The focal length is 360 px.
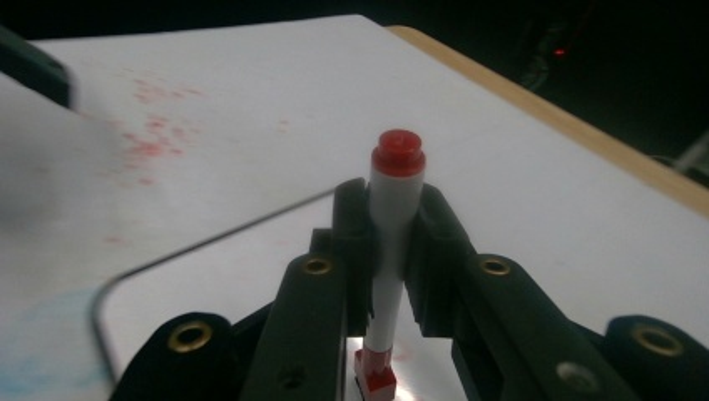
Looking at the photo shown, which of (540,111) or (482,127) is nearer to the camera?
(482,127)

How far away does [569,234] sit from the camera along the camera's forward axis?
24.3cm

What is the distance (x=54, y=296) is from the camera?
161mm

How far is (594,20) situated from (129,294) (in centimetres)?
191.0

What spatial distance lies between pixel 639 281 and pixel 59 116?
0.396 m

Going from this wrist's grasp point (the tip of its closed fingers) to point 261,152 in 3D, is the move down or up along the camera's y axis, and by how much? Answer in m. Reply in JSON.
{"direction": "up", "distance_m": 0.040}

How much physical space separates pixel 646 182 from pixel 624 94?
1458mm

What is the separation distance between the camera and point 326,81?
1.137 feet

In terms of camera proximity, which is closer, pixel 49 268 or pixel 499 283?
pixel 499 283

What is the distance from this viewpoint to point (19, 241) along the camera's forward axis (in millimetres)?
178

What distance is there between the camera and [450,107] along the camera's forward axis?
34.7cm

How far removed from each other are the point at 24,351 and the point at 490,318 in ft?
0.587

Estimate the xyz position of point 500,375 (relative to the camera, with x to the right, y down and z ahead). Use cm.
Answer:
(2.4, 2.9, 6.0)

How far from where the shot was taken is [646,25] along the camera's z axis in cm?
134.6

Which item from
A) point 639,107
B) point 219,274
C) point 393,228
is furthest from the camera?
point 639,107

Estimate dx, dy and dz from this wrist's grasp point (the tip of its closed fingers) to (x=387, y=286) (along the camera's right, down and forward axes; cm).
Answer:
(0.0, 1.6, -1.7)

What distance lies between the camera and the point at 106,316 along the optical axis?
0.154 m

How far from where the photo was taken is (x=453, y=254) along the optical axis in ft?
0.247

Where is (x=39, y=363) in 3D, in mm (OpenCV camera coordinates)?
(-123, 64, 141)

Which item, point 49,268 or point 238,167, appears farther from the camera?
point 238,167

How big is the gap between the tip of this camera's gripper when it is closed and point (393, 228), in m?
0.026

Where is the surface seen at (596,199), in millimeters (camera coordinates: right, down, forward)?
(186, 0, 277)

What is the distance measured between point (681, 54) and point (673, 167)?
395 millimetres

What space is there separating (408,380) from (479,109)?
0.910 ft

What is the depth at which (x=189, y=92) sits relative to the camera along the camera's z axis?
29.5 centimetres

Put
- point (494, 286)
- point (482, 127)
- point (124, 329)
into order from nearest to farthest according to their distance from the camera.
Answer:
point (494, 286), point (124, 329), point (482, 127)

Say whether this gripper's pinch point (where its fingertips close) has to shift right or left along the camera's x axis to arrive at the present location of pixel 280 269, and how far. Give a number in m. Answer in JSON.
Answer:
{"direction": "left", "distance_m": 0.046}
